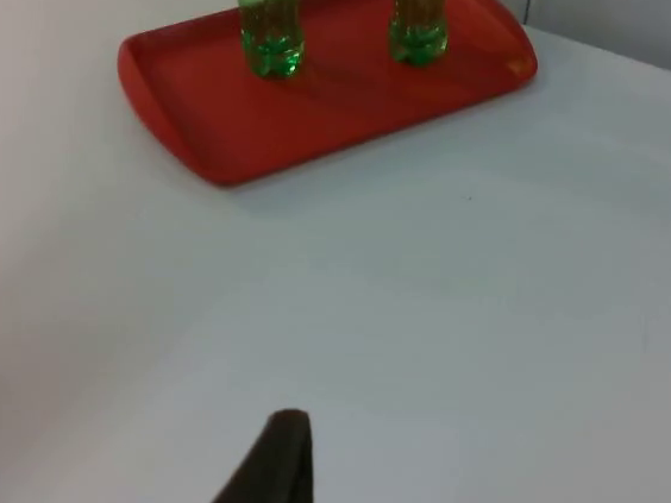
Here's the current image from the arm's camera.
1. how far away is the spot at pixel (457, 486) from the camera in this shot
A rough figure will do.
42 cm.
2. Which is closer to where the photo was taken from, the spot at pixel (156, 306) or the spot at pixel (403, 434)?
The spot at pixel (403, 434).
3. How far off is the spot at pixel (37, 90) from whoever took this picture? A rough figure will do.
71 cm.
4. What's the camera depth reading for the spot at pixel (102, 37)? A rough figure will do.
78 cm.
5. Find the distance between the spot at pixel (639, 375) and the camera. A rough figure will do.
47 cm.
